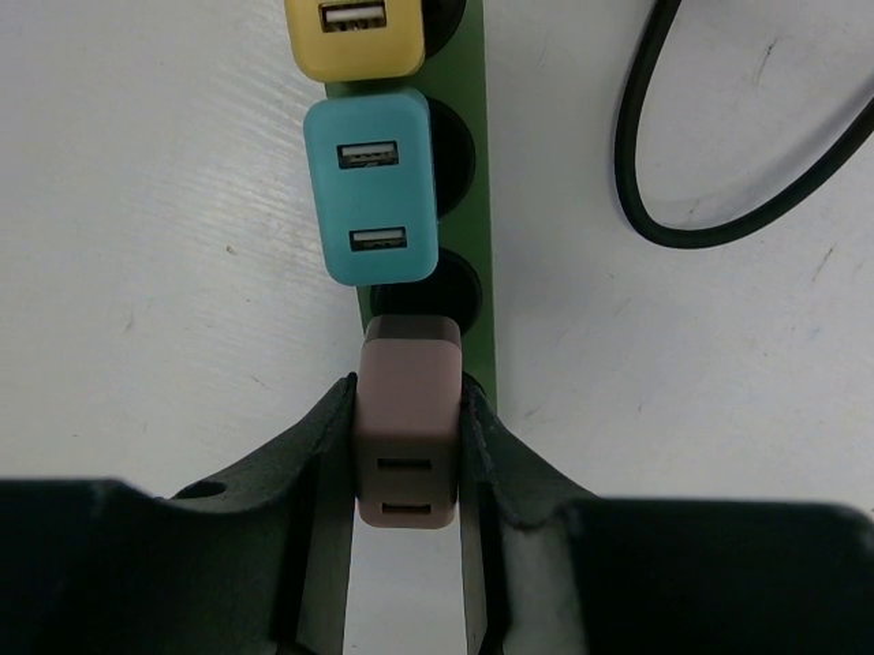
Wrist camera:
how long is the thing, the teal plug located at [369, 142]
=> It measures roughly 0.040 meters.
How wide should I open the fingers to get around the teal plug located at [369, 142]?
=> Approximately 0.026 meters.
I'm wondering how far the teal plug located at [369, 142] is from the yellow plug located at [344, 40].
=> Straight line: 0.019 meters.
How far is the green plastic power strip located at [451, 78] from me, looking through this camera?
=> It's about 0.150 meters away.
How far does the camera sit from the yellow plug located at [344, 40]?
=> About 0.102 meters from the camera.
